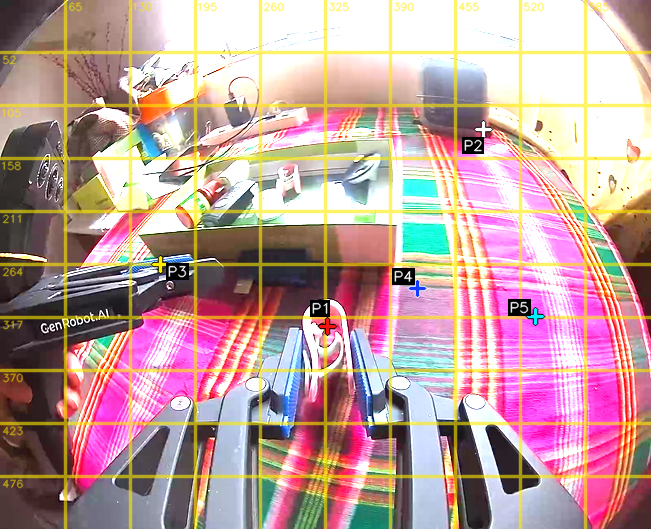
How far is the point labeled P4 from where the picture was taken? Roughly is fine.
15 cm
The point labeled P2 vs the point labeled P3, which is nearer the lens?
The point labeled P3
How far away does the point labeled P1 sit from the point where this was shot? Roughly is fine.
13 cm
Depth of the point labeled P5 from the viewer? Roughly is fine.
12 cm
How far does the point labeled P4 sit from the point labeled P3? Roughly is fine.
17 cm
